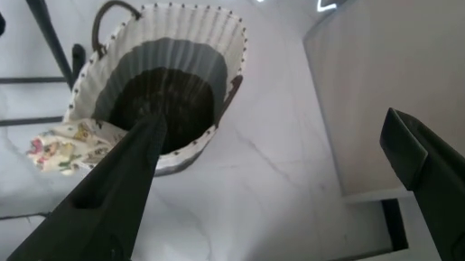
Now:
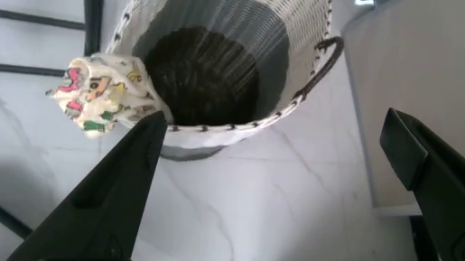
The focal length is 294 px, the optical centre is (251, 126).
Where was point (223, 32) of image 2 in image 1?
[180, 68]
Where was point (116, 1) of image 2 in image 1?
hidden
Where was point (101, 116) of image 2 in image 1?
[59, 165]
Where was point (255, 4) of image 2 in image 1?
[197, 45]
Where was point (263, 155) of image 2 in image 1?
[232, 163]
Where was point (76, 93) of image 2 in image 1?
[41, 153]
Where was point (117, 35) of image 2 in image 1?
[71, 105]
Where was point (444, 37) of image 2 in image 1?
[381, 39]
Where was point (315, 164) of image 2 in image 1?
[282, 165]
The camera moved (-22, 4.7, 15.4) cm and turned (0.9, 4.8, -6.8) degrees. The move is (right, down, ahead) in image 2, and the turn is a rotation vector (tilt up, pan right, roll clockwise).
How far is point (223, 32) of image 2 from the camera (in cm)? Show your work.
Match in image 1: (180, 68)
Lens distortion: small
Corrected for the turn = (180, 68) rotated by (-0.9, -4.8, 6.8) degrees = (161, 62)
Parallax in x = 161 - 223 = -62 px
Pixels from centre = 161 - 251 = -90 px
Depth = (focal length × move right - pixels from centre × move ahead) / parallax = (294 × (-22) - (-90) × 15.4) / (-62) = (-6468 - (-1386)) / (-62) = -5082 / (-62) = 82.0 cm
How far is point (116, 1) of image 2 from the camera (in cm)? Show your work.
Match in image 1: hidden, so can't triangulate
Depth ≈ 84.3 cm
